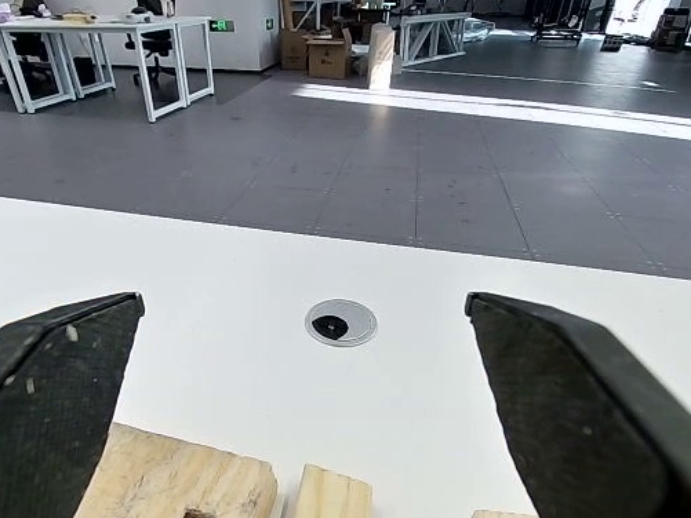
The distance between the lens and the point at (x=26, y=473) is 5.5 cm.
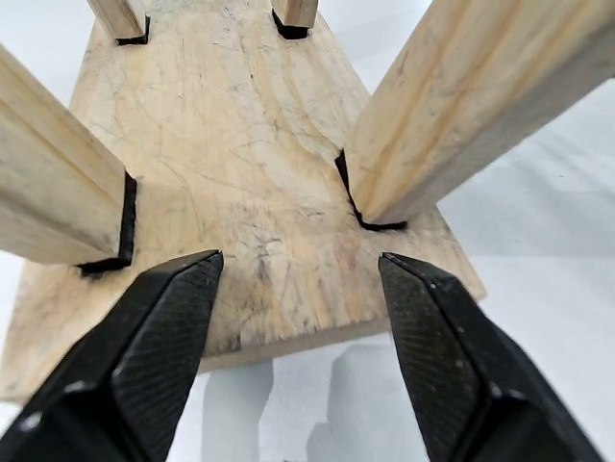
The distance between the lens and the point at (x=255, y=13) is 19.2 cm.
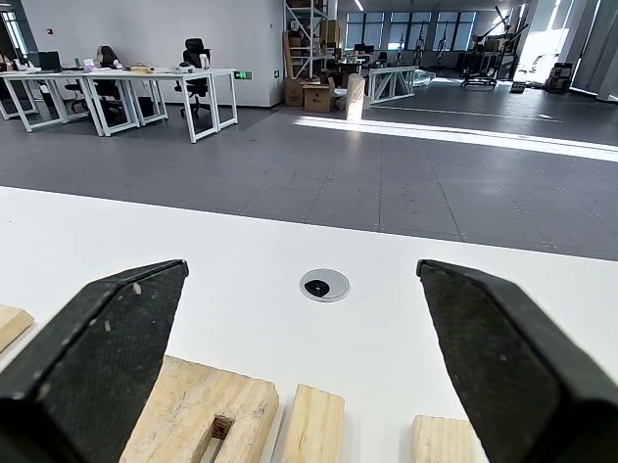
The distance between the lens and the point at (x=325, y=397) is 20.0 cm.
